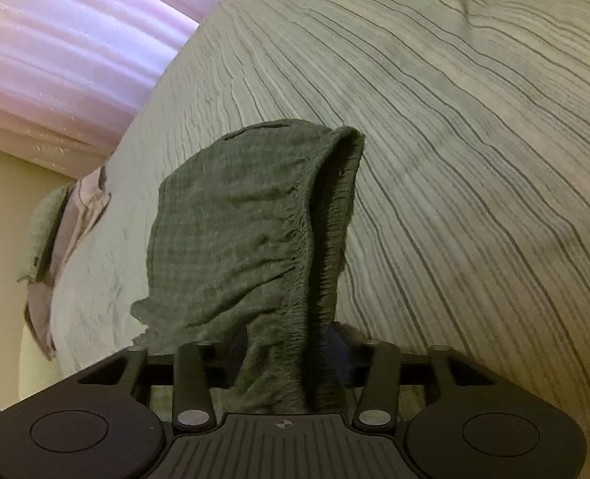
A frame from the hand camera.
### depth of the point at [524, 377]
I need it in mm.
87

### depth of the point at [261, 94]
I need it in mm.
285

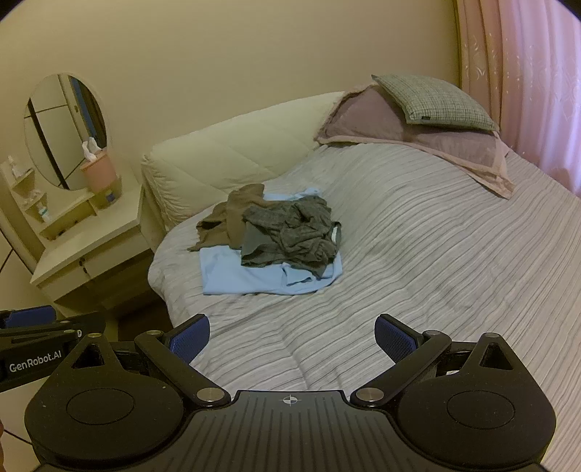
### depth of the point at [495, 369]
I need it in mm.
51

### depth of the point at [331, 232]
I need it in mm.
684

